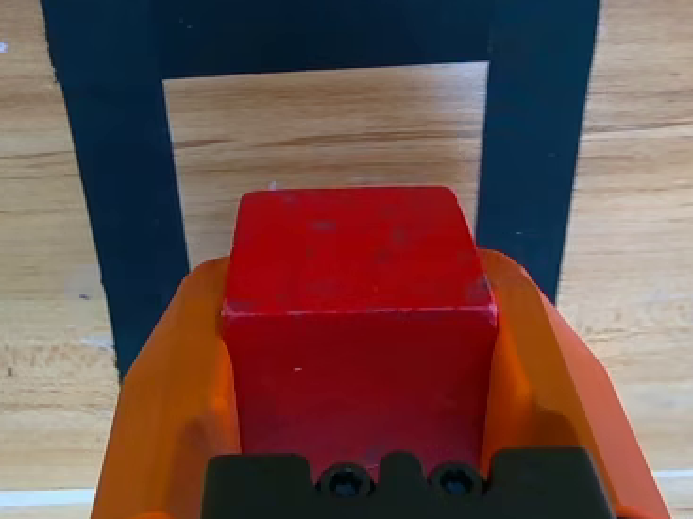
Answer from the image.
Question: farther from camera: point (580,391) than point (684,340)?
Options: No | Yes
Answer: No

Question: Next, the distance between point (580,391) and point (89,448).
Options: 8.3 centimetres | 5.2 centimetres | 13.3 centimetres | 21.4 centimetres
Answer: 13.3 centimetres

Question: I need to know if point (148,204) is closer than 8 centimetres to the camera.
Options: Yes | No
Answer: No

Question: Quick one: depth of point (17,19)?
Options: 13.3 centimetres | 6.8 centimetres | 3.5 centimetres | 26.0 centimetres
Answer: 13.3 centimetres

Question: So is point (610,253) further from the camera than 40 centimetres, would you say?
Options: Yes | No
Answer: No

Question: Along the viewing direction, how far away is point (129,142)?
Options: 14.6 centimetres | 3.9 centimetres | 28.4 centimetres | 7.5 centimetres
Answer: 14.6 centimetres

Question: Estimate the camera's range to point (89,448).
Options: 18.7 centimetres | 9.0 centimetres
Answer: 18.7 centimetres

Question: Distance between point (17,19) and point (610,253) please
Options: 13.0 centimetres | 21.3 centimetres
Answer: 13.0 centimetres

